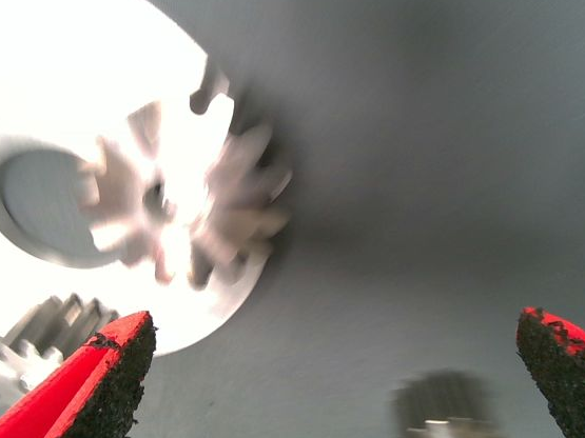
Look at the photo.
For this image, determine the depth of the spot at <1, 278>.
5.8 inches
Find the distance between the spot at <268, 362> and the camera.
6.9 inches
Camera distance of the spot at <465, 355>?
6.9 inches
